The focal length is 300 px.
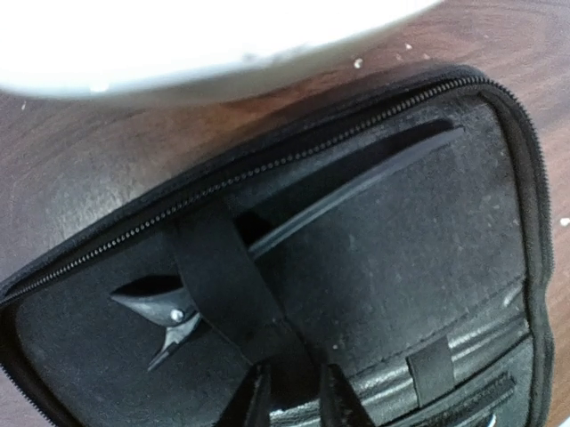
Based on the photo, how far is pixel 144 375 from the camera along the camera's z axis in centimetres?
9.5

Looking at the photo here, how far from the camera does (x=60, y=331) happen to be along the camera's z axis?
0.092 m

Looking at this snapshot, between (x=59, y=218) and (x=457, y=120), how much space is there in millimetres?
145

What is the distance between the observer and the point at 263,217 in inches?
3.41

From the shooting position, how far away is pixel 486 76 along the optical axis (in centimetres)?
9.3

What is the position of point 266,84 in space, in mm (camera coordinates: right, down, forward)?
(-8, -42, 85)

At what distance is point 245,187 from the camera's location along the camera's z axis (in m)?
0.084

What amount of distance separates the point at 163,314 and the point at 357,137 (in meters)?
0.082

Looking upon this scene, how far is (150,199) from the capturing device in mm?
87

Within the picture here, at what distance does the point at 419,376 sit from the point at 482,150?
0.089 m

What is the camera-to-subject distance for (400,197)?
0.089m

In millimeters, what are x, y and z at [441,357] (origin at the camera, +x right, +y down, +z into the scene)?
(59, 53, 101)

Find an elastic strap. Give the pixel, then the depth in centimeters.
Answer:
(223,276), 8.4 centimeters

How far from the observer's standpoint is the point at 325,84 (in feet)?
0.293

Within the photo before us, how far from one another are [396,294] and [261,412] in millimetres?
57
